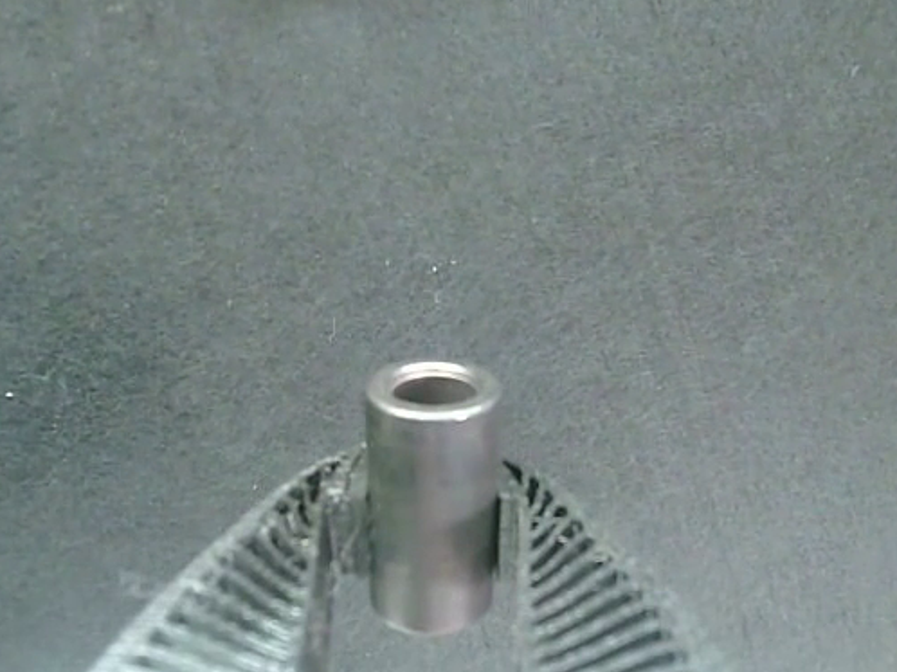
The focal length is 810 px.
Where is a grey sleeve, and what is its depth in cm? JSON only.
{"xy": [431, 496], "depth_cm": 11.6}
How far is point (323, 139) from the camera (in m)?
0.22
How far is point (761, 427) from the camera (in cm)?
24.1
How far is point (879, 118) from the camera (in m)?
0.26
